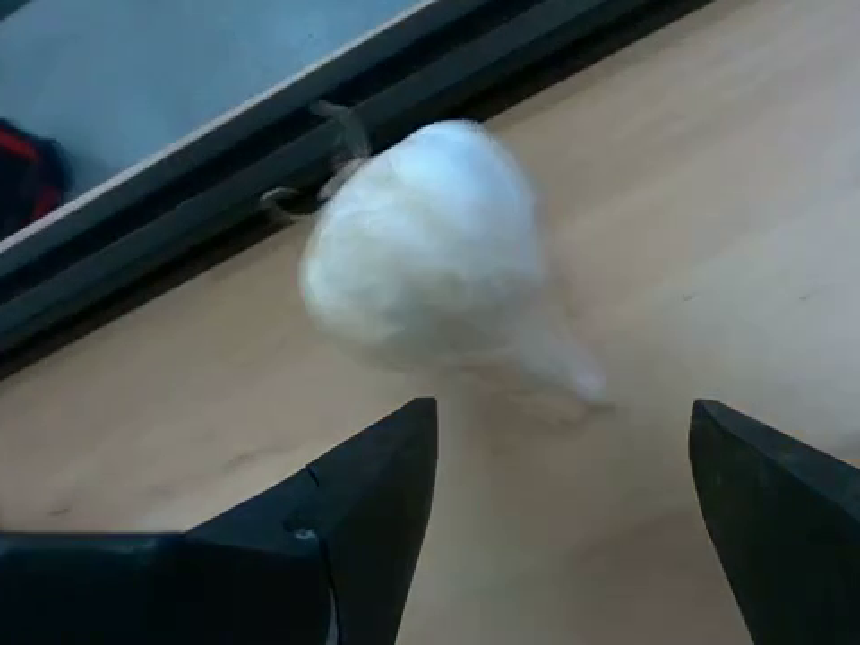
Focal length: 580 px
tool tip to the garlic seen at [438, 251], distance please
I need it in m. Reply in plain English.
Close to 0.039 m.

